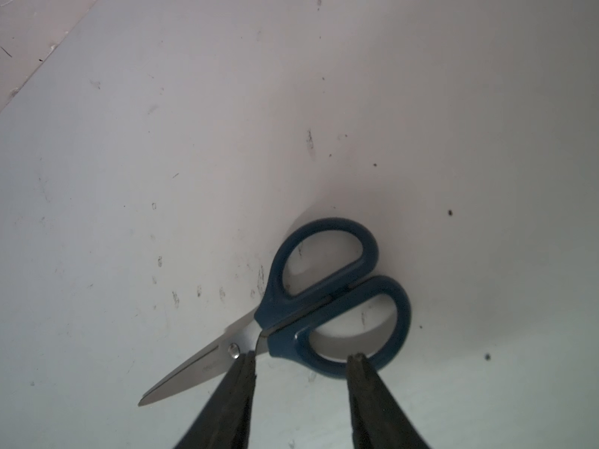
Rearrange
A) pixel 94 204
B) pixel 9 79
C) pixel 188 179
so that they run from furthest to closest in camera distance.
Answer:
pixel 9 79
pixel 94 204
pixel 188 179

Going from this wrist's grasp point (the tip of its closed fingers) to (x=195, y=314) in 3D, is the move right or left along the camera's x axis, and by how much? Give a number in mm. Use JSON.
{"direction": "left", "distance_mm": 61}

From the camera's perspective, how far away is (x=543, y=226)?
9.9cm

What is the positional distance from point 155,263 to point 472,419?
179mm

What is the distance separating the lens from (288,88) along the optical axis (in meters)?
0.14

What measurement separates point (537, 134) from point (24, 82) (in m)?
0.36

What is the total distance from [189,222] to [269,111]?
0.255ft

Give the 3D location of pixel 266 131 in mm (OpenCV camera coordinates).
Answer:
(-19, -49, 140)

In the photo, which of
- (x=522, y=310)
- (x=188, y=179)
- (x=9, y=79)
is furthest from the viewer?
(x=9, y=79)

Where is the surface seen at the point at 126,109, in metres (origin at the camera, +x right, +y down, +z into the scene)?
(-0.121, -0.075, 0.174)

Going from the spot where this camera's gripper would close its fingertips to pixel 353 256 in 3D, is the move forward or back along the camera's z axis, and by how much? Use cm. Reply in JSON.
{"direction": "forward", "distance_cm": 2.6}

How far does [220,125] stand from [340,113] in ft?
0.23

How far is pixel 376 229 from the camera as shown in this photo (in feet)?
0.39

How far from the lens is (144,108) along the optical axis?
169 millimetres

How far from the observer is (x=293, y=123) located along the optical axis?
136 mm

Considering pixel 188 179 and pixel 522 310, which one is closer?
pixel 522 310

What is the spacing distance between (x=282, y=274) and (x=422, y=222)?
71 mm

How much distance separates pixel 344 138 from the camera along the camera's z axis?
12.6 centimetres

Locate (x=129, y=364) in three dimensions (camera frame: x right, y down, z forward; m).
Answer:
(-0.110, 0.084, 0.160)

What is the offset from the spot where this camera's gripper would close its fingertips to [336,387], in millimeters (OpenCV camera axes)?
(18, 23, 26)

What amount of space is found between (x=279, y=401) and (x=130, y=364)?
0.337ft

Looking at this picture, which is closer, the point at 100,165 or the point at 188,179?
the point at 188,179

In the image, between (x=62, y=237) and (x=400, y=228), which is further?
(x=62, y=237)

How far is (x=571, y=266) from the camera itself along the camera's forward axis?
9.7 centimetres

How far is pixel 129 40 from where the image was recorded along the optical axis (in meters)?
0.18

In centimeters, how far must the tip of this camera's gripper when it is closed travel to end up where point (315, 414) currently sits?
4.8

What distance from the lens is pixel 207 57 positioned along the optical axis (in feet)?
0.51
